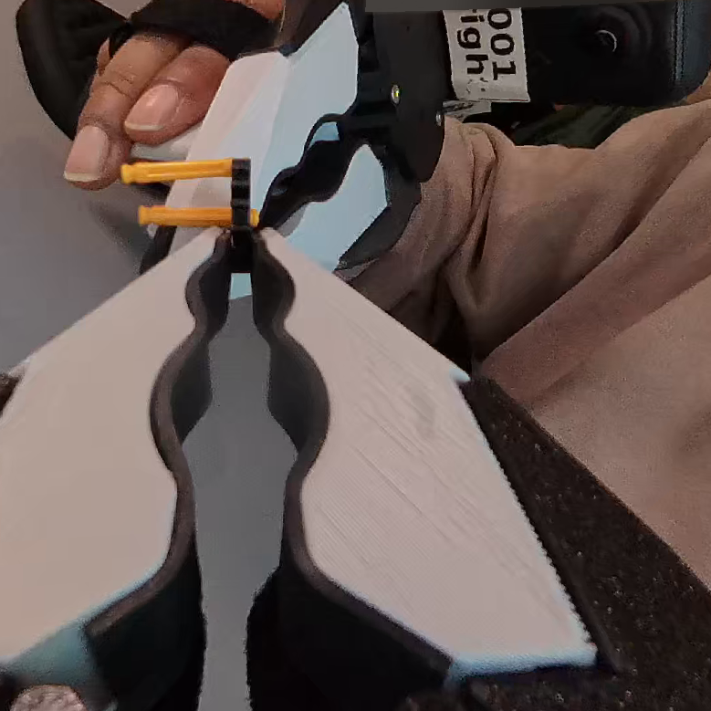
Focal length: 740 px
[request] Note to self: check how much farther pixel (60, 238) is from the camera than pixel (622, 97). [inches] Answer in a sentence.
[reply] Pixel (60, 238) sits 1.7 inches further back.
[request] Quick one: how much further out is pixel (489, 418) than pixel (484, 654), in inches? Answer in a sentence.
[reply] The gap is 1.0 inches.
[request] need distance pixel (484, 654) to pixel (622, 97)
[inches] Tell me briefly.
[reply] Straight line: 8.0 inches.
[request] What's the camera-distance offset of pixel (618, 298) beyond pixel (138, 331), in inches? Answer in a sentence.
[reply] I'd say 10.9 inches.
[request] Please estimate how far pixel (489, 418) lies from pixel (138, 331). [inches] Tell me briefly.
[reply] Approximately 1.9 inches.
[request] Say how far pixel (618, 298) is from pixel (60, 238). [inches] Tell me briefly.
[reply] 10.4 inches
